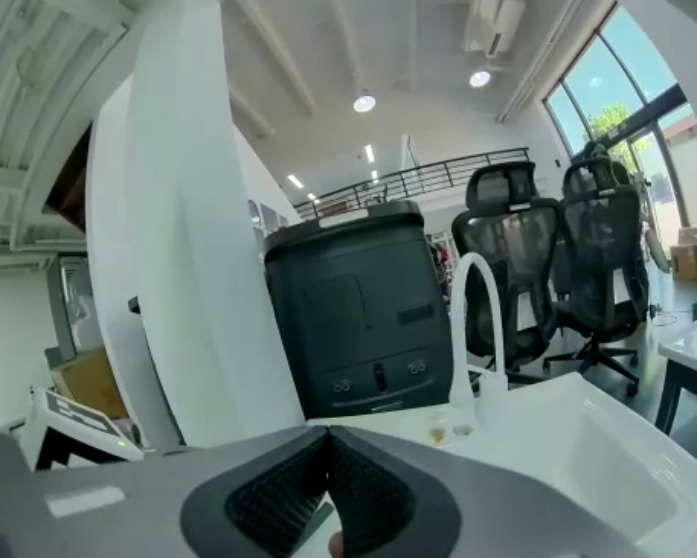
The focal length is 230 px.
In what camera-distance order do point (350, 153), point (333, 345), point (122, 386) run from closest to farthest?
point (333, 345) → point (122, 386) → point (350, 153)

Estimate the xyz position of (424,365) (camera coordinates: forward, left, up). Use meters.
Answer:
(0.632, -0.229, -0.249)

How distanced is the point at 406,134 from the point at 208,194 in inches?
254.38

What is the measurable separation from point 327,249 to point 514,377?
1.28 m

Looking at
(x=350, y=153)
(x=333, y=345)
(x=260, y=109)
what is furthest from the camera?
(x=350, y=153)

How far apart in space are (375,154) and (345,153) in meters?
0.81

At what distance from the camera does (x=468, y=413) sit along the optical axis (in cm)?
42.4

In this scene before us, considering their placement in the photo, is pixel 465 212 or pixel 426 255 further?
pixel 465 212

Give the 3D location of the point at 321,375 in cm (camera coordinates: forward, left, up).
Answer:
(61.9, 7.8, -27.9)

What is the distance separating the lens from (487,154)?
17.017 feet

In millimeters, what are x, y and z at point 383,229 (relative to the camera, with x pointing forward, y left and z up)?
(651, -99, 141)

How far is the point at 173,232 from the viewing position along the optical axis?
1.194 ft

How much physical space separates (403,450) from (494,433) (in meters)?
0.46

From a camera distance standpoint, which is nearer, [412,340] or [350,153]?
[412,340]

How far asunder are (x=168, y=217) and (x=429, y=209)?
19.828ft

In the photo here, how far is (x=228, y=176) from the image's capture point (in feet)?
1.74

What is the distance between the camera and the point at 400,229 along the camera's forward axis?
66.4 centimetres

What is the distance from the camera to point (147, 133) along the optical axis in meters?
0.38

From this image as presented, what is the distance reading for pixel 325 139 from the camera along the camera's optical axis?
18.656 feet

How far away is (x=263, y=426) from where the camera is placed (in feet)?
1.30

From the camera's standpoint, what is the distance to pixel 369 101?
4.85 metres

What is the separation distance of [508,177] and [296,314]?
0.90 meters

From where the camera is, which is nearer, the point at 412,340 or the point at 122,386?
the point at 412,340
